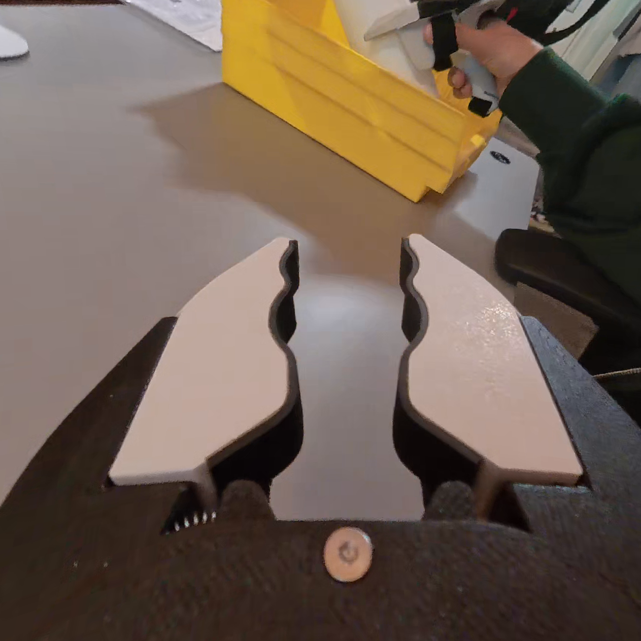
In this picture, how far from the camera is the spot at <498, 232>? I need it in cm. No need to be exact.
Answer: 42
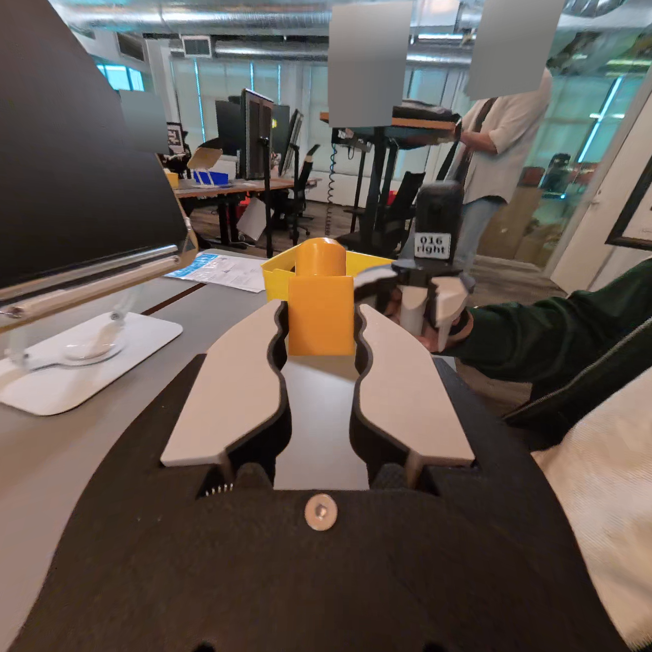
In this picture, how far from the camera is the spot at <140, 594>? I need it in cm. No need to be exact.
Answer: 4
